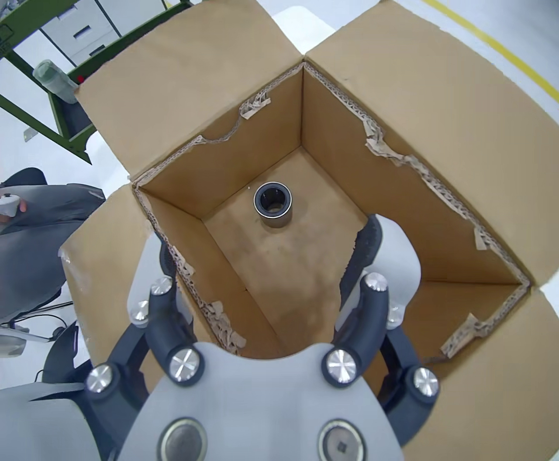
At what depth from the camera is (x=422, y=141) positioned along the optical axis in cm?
17.3

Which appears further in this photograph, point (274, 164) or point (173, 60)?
point (274, 164)

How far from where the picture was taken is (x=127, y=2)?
1.05 m

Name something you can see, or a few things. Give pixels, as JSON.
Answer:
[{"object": "dark hollow cylinder", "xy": [273, 206]}]

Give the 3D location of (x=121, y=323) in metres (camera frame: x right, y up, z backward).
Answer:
(-0.132, -0.090, -0.177)

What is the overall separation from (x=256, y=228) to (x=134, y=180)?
18.1 cm

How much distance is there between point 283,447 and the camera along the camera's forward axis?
43mm

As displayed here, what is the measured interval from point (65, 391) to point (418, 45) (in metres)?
0.69

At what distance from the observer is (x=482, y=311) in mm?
156

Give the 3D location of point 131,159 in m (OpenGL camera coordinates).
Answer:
(-0.143, 0.064, -0.210)

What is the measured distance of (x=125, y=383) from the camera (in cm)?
6.5

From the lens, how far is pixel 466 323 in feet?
0.50

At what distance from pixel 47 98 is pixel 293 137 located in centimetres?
95.7

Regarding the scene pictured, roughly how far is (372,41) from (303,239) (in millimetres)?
255

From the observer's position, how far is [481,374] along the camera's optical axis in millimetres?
134

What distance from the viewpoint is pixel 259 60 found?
0.701 ft

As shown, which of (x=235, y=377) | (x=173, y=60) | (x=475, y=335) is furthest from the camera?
(x=173, y=60)

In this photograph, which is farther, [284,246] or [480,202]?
[284,246]
